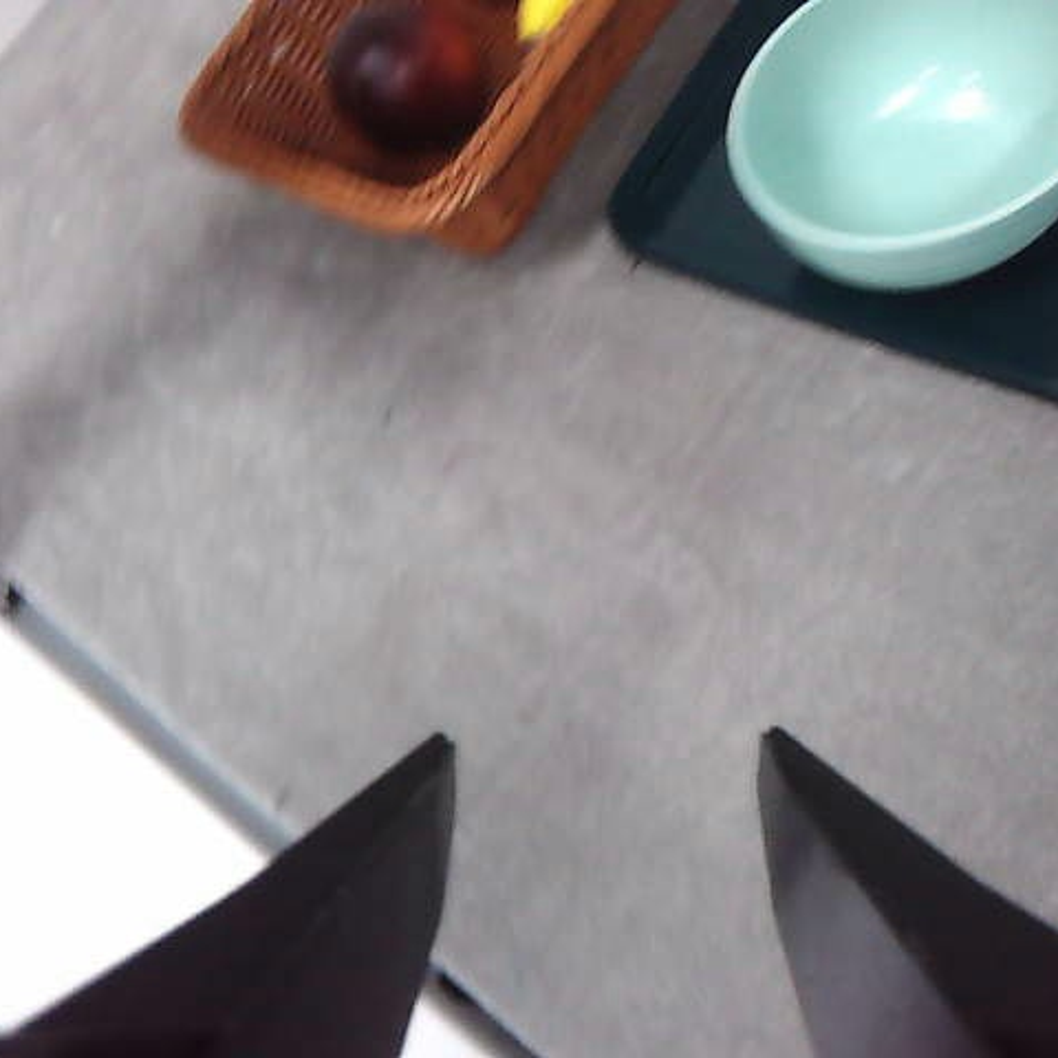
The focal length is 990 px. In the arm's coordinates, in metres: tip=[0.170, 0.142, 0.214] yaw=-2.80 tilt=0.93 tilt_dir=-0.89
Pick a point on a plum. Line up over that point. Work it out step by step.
Plum: at (411, 73)
Where the gripper would land: (883, 929)
Gap right in the image ~ -0.141 m
Gap up in the image ~ 0.332 m
Image right, in the arm's axes = (cos(yaw), sin(yaw)) = (cos(-2.80), sin(-2.80)) = (-0.942, -0.335)
Image up, in the arm's axes = (-sin(yaw), cos(yaw)) = (0.335, -0.942)
Move = gap right * image right + gap up * image up = -0.141 * (-0.942, -0.335) + 0.332 * (0.335, -0.942) = (0.244, -0.266) m
New position = tip + move = (0.170, 0.142) + (0.244, -0.266) = (0.414, -0.124) m
Length of the move = sqrt(0.244**2 + (-0.266)**2) = 0.361 m
Lined up before the move (within 0.02 m)? 0.361 >= 0.02, so no
